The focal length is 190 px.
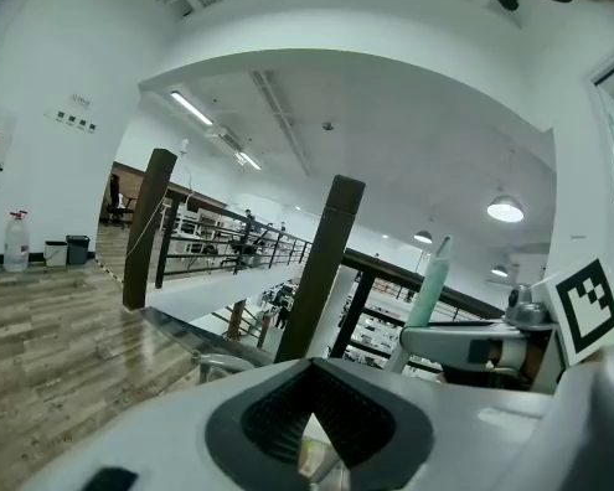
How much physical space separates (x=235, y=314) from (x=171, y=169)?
2.65 meters

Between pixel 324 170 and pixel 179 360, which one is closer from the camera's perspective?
pixel 179 360

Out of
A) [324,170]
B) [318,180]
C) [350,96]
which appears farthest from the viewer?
[318,180]

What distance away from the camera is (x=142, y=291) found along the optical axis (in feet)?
3.99

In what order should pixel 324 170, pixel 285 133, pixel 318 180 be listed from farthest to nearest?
pixel 318 180 > pixel 324 170 > pixel 285 133

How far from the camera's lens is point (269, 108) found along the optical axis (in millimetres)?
3542

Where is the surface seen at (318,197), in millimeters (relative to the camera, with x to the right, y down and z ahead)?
(404, -1748, 6803)

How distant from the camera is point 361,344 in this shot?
806 mm

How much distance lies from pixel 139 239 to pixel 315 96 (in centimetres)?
359.1

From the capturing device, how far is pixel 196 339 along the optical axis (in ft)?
3.90

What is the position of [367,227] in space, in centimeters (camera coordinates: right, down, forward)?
(214.0, -65.9, 648.2)

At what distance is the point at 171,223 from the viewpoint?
148.2 centimetres

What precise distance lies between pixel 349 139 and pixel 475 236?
228.21 inches

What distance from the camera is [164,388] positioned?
676 mm

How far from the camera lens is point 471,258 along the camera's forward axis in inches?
212.21

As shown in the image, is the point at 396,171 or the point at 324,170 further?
the point at 324,170

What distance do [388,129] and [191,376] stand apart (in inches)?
179.29

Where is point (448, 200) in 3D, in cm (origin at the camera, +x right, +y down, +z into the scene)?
(406.6, -140.7, 468.2)

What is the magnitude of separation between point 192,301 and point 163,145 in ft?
13.94

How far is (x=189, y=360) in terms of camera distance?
37.78 inches

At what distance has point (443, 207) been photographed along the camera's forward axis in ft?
16.87

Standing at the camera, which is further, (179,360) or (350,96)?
(350,96)

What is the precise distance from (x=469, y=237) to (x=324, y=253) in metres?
7.99
